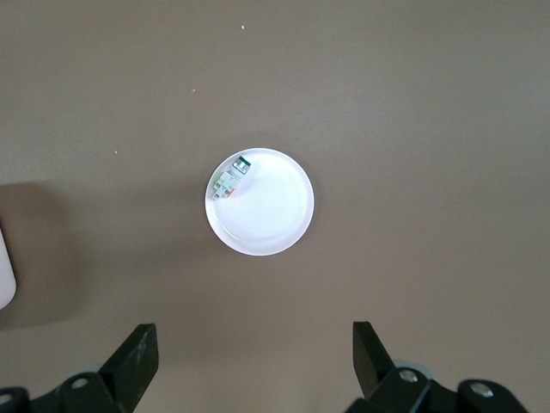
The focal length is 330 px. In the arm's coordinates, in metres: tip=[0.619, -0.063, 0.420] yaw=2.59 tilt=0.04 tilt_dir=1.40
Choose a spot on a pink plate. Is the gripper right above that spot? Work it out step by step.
Pink plate: at (275, 216)
Where the gripper would land: (264, 205)
Error right in the picture ~ 0.018 m
Error up in the picture ~ -0.020 m
Picture right, in the arm's axes = (cos(yaw), sin(yaw)) = (cos(2.59), sin(2.59)) = (-0.852, 0.524)
Picture up, in the arm's axes = (-sin(yaw), cos(yaw)) = (-0.524, -0.852)
Move = error right * picture right + error up * picture up = 0.018 * (-0.852, 0.524) + (-0.020) * (-0.524, -0.852) = (-0.005, 0.026) m
Goal = tip + move = (0.619, -0.063) + (-0.005, 0.026) = (0.614, -0.037) m
Distance to move = sqrt((-0.005)**2 + 0.026**2) = 0.026 m
Lined up (within 0.02 m)? 0.026 >= 0.02, so no
